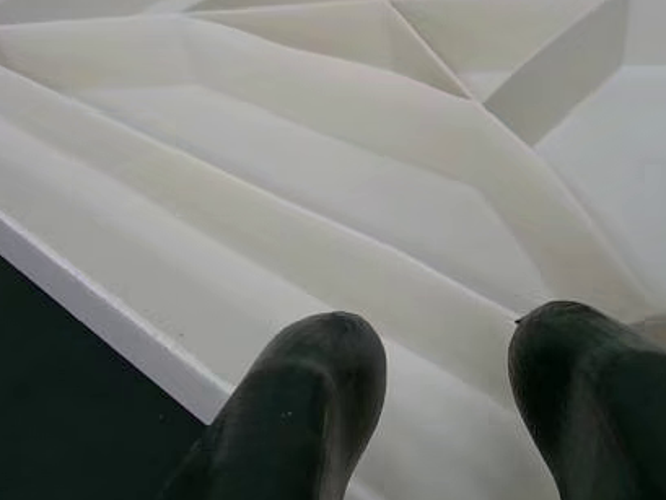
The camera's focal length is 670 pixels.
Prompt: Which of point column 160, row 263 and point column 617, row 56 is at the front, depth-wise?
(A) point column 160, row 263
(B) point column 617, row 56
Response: A

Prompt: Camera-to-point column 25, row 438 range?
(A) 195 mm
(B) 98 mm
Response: A

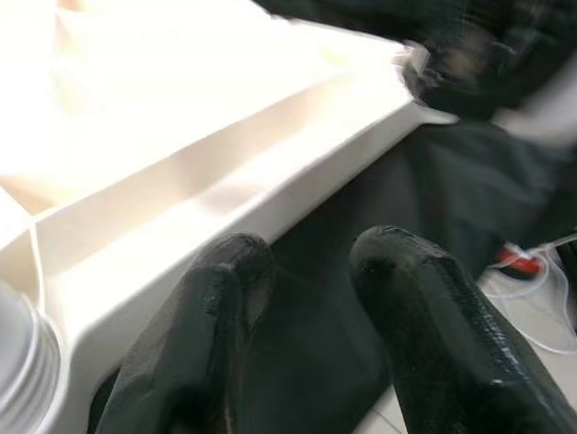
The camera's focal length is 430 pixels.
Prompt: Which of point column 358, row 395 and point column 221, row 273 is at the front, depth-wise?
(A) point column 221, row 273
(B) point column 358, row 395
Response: A

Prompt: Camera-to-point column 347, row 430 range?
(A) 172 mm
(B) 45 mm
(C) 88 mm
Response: A

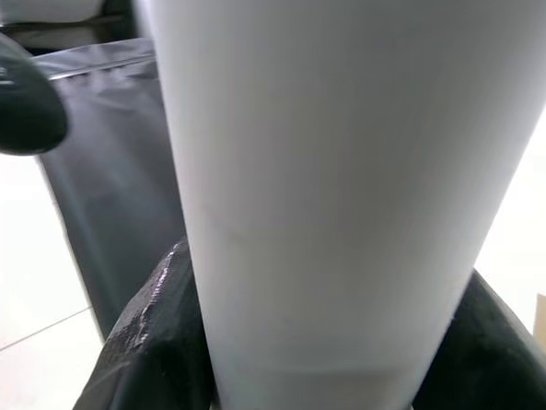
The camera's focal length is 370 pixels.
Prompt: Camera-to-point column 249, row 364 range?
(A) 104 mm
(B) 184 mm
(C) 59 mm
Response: C

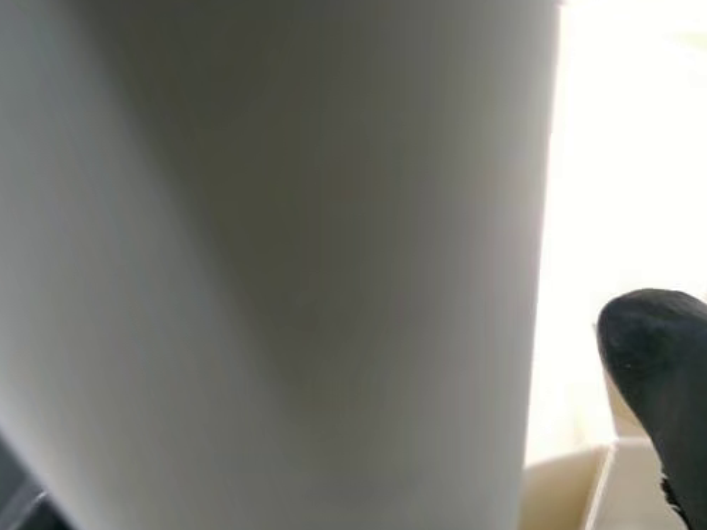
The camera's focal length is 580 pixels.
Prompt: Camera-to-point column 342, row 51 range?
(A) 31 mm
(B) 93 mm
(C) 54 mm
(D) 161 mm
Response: C

